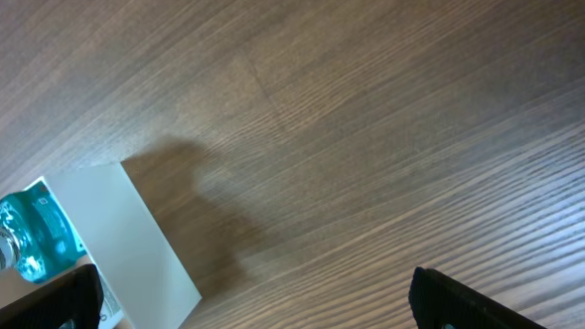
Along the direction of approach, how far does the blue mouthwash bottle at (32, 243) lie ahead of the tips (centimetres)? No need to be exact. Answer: 13
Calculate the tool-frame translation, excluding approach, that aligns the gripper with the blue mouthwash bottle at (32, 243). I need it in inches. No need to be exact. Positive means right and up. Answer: [-7, -3]
